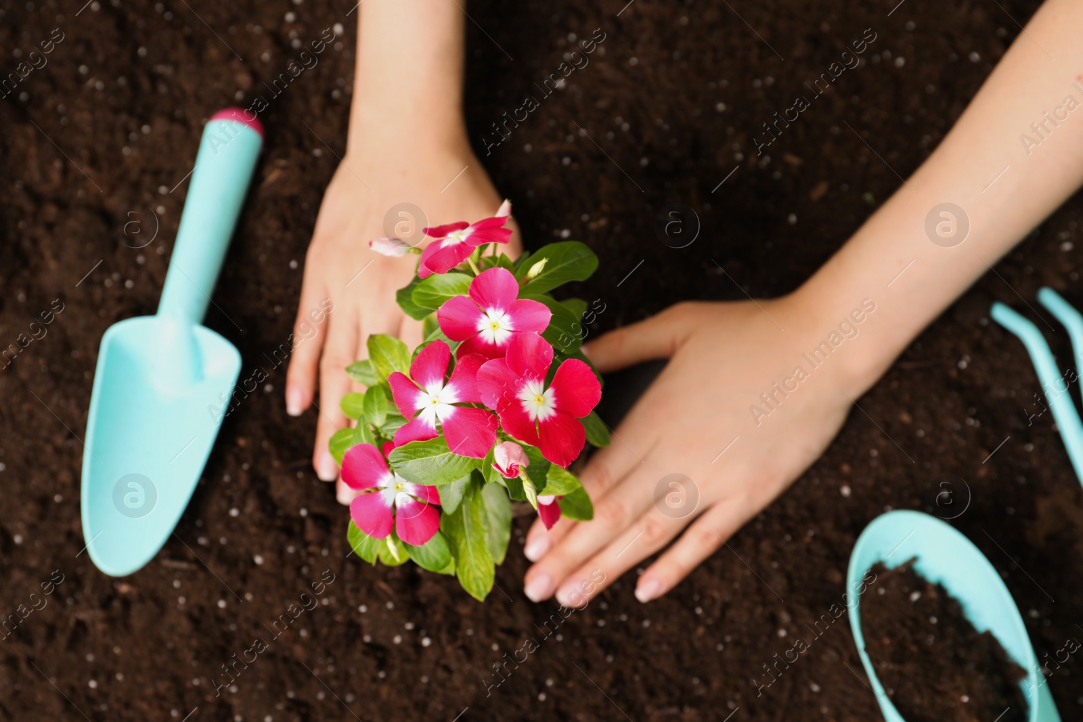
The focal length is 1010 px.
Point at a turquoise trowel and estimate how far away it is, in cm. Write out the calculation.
Position in the image: (166, 373)
Endpoints: (111, 574), (237, 109)
Span in the image = sqrt((237 - 111)^2 + (574 - 109)^2) = 482 px
Actual span ≈ 25.5 cm
Depth = focal length * actual span / span in the image = 1010 * 25.5 / 482 = 53.4 cm
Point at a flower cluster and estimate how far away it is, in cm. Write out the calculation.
Position in the image: (470, 406)
Endpoints: (425, 565), (509, 205)
Span in the image = sqrt((509 - 425)^2 + (565 - 205)^2) = 370 px
Actual span ≈ 13.4 cm
Depth = focal length * actual span / span in the image = 1010 * 13.4 / 370 = 36.6 cm
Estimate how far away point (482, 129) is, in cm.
57.4
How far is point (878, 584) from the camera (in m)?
0.520
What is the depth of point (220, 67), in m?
0.580
